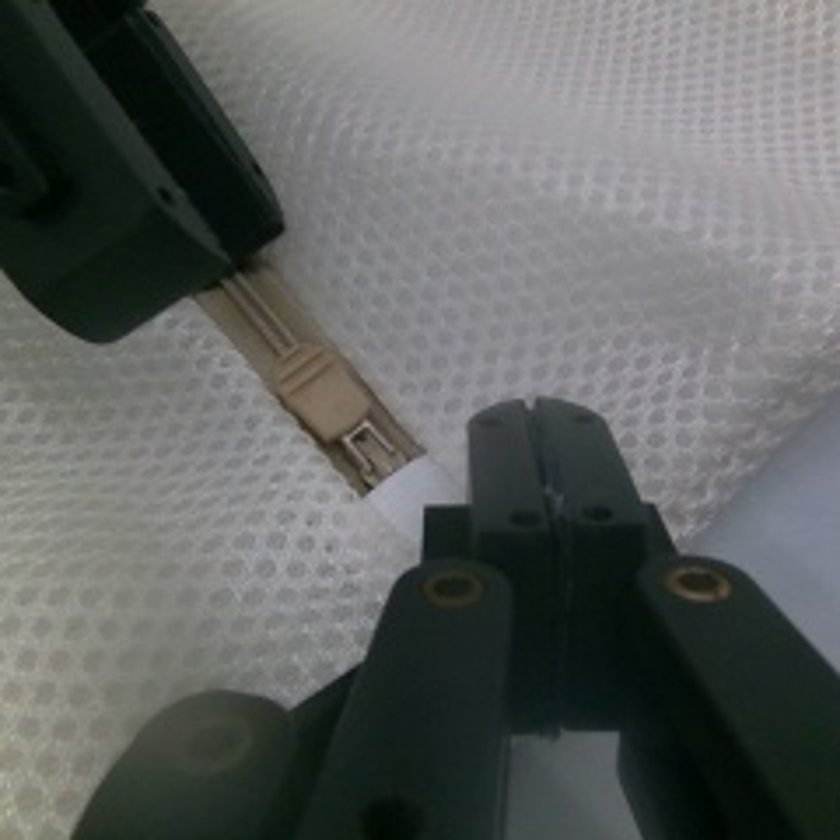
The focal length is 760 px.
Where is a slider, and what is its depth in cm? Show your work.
Location: (327, 393)
Edges: (276, 400), (339, 350)
Size in the image = sqrt((339 - 276)**2 + (400 - 350)**2) = 80 px
Actual size ~ 1.1 cm
Distance = focal length * actual size / size in the image = 760 * 1.1 / 80 = 10.5 cm
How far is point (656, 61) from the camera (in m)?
0.166
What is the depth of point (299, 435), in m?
0.098
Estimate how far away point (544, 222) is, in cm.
12.6
